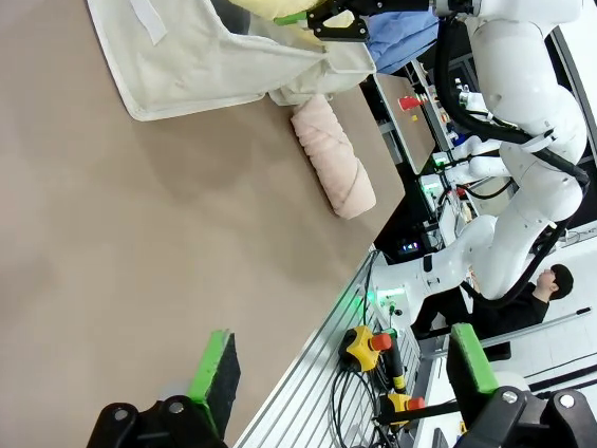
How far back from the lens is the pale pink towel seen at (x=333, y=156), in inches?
24.6 in
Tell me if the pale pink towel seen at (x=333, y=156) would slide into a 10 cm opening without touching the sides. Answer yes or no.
yes
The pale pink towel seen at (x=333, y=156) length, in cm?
20.9 cm
